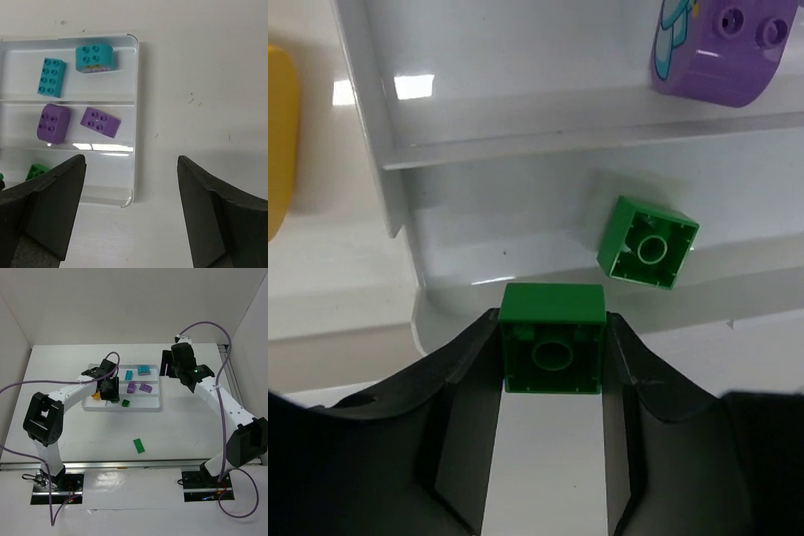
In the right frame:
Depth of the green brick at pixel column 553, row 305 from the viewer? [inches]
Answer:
5.3 inches, roughly.
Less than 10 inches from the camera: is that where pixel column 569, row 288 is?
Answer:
Yes.
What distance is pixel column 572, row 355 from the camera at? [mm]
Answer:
Close to 133 millimeters.
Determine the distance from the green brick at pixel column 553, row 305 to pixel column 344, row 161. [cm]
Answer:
The distance is about 10.3 centimeters.
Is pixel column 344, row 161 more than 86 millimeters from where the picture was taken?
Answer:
Yes.
